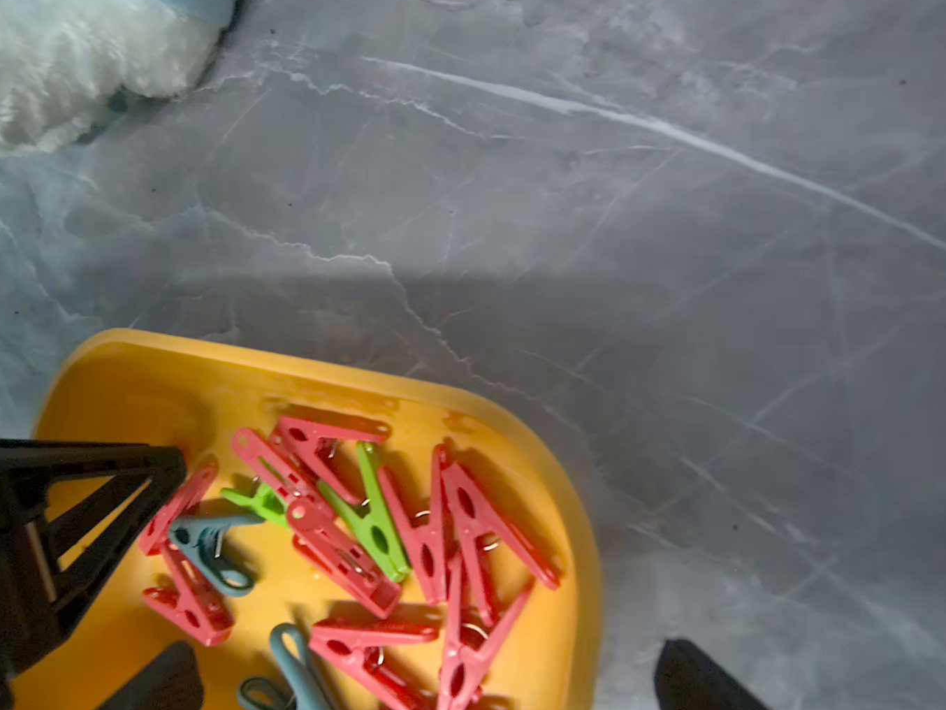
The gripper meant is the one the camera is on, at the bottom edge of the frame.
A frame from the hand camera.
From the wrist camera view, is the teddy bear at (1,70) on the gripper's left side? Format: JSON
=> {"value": true}
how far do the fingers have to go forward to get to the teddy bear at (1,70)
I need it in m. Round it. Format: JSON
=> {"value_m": 0.19}
